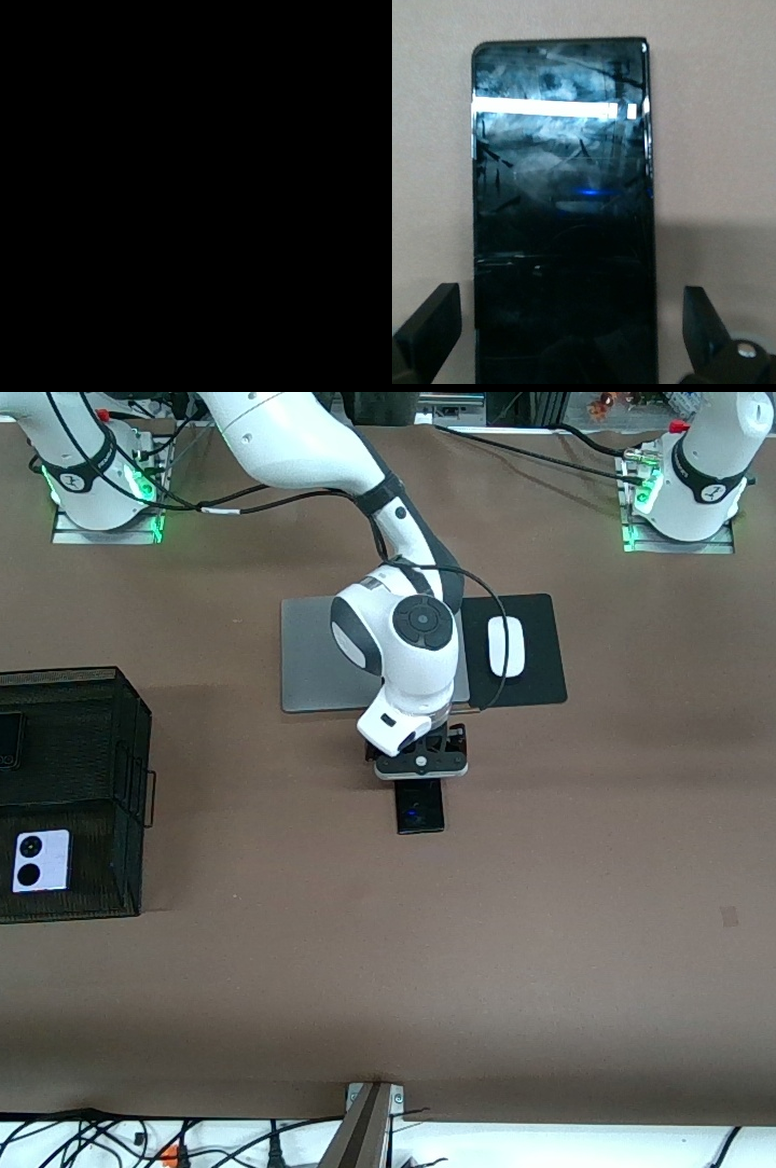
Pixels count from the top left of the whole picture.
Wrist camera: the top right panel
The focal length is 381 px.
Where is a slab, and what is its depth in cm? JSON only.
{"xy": [563, 215], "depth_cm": 14.5}
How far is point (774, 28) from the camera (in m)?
0.164
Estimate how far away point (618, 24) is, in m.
0.163
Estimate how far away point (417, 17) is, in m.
0.163
